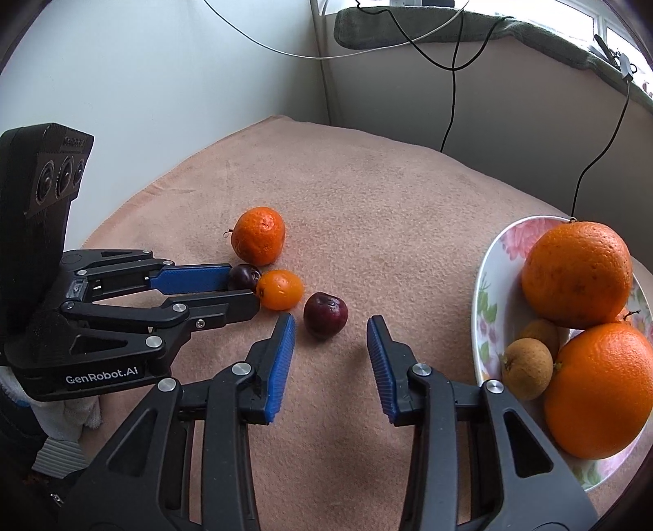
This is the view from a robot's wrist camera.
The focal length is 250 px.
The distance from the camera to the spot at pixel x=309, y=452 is 91 mm.
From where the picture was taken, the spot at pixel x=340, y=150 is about 267 mm away.
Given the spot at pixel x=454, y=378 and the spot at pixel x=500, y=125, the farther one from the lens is the spot at pixel x=500, y=125.
